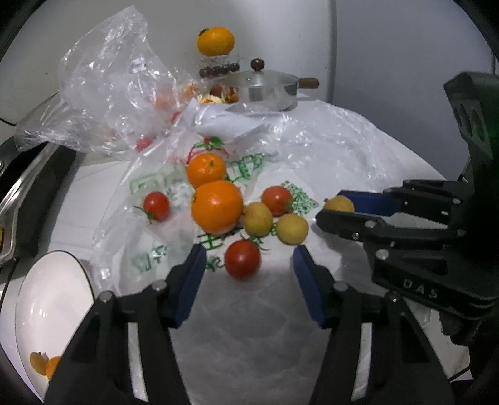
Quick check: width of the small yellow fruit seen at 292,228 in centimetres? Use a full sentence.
The span of the small yellow fruit seen at 292,228 from edge to edge is 2.6 cm.
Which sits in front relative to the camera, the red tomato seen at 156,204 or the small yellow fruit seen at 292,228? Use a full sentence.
Between the small yellow fruit seen at 292,228 and the red tomato seen at 156,204, the nearer to the camera turns out to be the small yellow fruit.
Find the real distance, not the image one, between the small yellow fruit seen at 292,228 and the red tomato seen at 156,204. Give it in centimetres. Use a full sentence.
The small yellow fruit seen at 292,228 and the red tomato seen at 156,204 are 12.1 cm apart.
